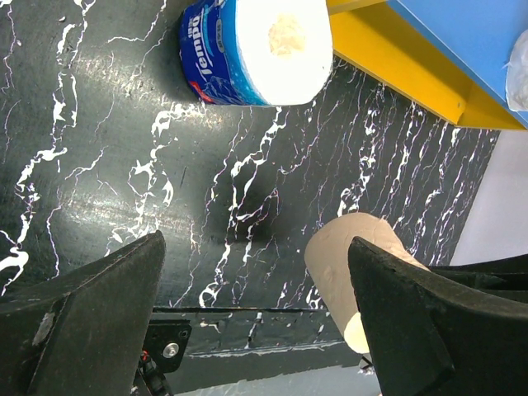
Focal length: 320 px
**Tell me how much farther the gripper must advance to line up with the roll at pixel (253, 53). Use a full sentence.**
The approach-axis offset between the TCP and the roll at pixel (253, 53) is 164 mm.

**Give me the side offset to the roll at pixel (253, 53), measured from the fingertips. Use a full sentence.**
Centering the tool tip on the roll at pixel (253, 53) calls for a sideways translation of 3 mm to the left.

